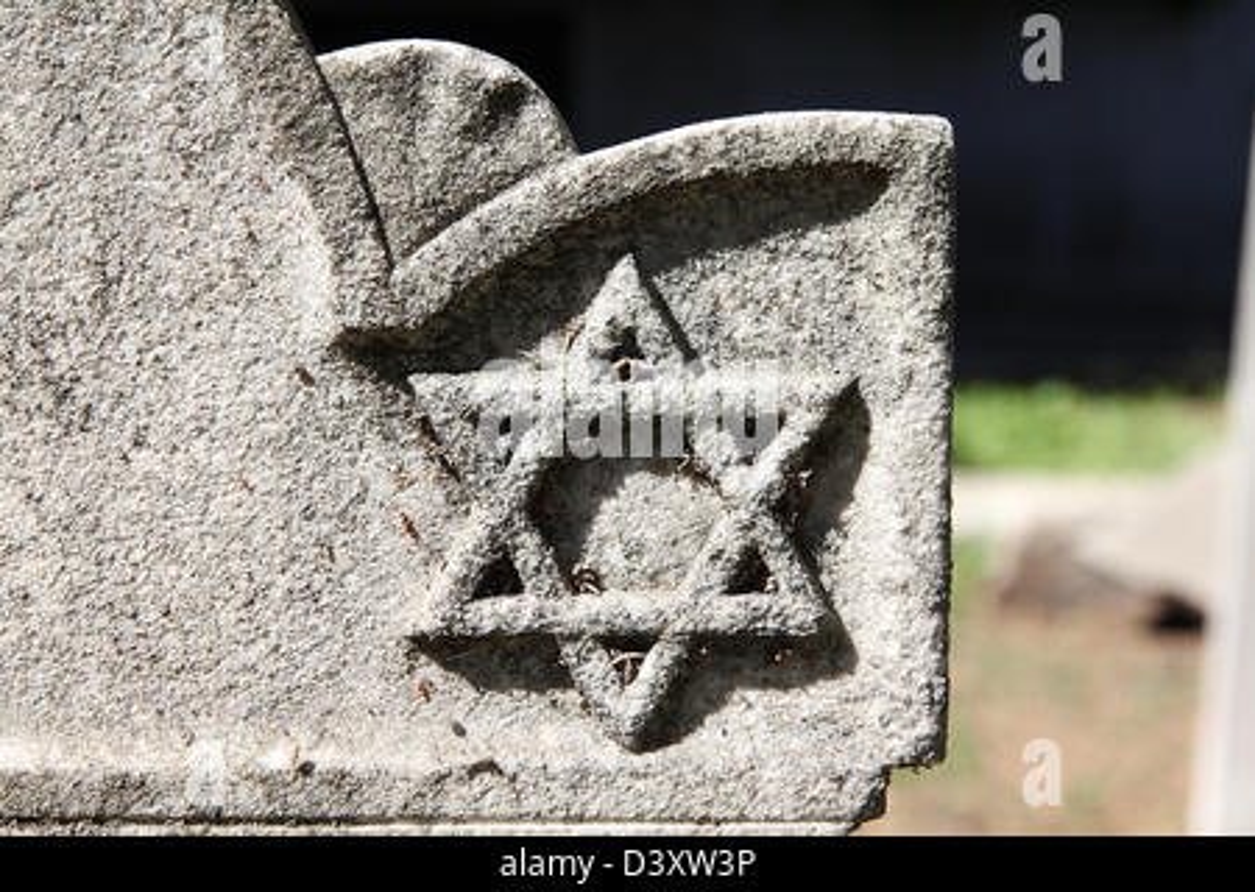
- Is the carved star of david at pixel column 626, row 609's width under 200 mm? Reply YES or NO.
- YES
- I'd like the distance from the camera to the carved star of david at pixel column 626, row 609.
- about 23 in
